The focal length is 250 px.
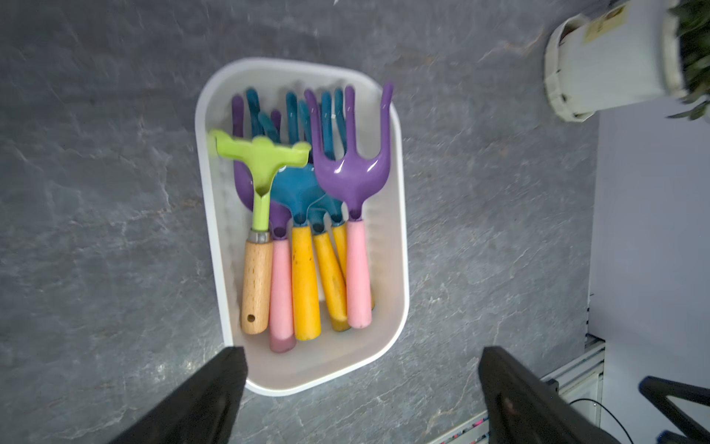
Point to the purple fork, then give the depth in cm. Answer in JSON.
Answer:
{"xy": [353, 173], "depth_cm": 22.5}

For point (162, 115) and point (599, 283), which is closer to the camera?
point (162, 115)

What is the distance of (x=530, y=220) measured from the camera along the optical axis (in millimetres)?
433

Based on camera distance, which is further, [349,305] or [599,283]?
[599,283]

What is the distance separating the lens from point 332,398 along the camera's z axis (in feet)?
0.963

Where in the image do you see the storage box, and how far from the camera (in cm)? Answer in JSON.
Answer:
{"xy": [401, 238], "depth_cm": 23.9}

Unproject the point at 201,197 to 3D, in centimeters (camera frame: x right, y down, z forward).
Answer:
(-14.1, -1.8, 22.4)

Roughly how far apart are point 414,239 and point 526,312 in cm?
28.7

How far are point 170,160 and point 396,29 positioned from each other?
27.6 cm

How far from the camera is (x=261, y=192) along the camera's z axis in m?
0.210

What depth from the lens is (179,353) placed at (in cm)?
22.4

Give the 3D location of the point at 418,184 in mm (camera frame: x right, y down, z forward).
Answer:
(78, -41, 323)

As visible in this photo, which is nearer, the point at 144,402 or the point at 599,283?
the point at 144,402

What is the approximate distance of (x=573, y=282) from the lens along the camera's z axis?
0.512 m

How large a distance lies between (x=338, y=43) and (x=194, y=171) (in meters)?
0.190

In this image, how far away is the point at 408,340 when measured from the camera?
1.097 feet

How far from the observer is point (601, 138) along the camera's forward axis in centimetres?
52.2

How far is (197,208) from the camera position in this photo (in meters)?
0.223

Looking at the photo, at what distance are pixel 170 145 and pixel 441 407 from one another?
1.493 ft
